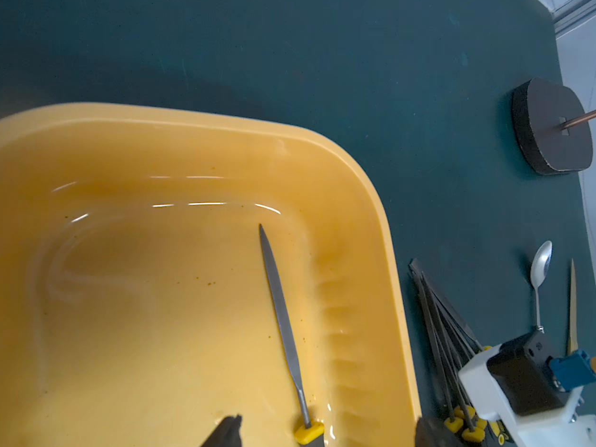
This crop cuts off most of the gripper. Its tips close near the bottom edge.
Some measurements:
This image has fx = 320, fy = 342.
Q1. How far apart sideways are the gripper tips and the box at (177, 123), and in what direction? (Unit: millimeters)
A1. Left by 56 millimeters

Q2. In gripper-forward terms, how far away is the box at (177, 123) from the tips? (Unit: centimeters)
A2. ~6.0 centimeters

